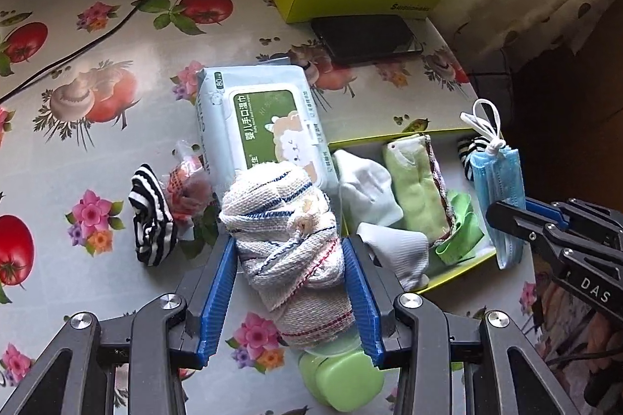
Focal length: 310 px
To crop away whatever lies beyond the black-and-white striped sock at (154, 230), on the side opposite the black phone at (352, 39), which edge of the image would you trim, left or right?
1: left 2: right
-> 1
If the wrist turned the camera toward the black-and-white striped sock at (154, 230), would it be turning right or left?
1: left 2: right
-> 1
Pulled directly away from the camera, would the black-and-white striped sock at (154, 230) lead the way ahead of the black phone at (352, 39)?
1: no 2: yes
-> 1
